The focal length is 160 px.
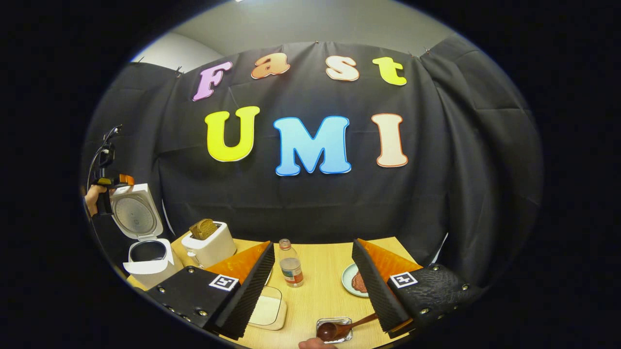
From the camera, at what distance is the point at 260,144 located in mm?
720

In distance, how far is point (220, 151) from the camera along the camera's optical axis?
2.338ft

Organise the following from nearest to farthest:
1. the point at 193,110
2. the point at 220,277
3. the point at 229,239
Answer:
the point at 220,277, the point at 229,239, the point at 193,110

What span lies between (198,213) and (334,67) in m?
1.275

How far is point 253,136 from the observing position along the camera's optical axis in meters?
0.715

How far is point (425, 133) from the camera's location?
0.661m

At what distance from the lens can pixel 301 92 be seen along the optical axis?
0.696 m

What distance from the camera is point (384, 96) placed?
68.8cm

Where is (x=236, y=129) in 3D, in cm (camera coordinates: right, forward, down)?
(-39.5, 71.1, -28.9)

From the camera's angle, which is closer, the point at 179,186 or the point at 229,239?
the point at 229,239

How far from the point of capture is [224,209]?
755mm

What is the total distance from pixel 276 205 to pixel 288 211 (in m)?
0.068

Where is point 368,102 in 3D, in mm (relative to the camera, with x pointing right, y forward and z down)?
(298, 694, -453)

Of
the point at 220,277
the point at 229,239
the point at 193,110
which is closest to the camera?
the point at 220,277

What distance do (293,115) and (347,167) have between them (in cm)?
38.8

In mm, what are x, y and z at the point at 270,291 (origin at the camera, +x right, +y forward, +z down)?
(-127, 346, 395)

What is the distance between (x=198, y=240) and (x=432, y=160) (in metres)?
1.136

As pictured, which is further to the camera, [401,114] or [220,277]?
[401,114]

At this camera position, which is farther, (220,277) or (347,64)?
(347,64)

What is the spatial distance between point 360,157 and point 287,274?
62.7 centimetres

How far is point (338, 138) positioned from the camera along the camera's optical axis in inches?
27.90

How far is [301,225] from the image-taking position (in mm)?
750

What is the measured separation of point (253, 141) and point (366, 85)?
699mm
